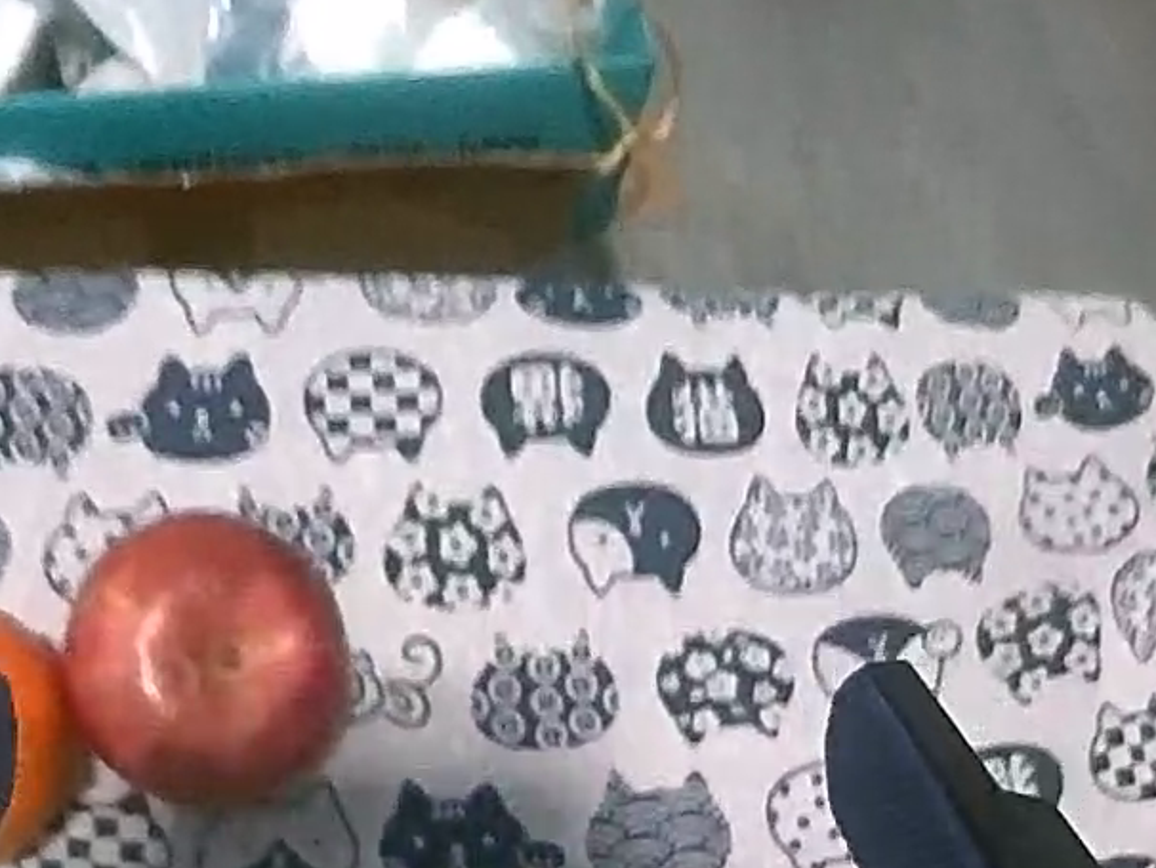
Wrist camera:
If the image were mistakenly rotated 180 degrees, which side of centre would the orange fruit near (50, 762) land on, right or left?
Right.
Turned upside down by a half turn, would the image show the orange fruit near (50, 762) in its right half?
Yes.
